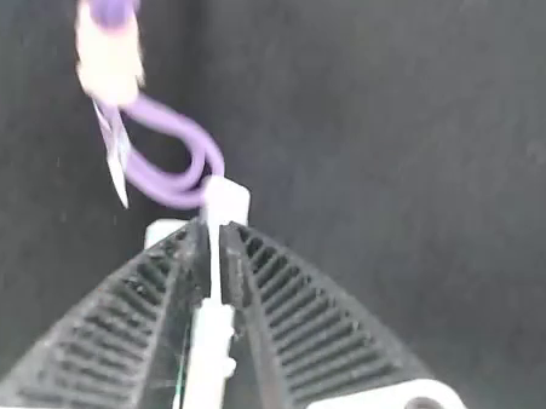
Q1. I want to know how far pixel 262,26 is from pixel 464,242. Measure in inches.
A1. Around 5.5 in

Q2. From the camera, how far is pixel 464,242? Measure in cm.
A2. Around 26.1 cm

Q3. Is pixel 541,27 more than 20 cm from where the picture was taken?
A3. Yes

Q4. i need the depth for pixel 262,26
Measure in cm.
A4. Around 26.1 cm

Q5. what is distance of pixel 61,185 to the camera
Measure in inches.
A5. Around 9.4 in

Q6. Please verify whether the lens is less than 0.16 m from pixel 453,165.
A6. No

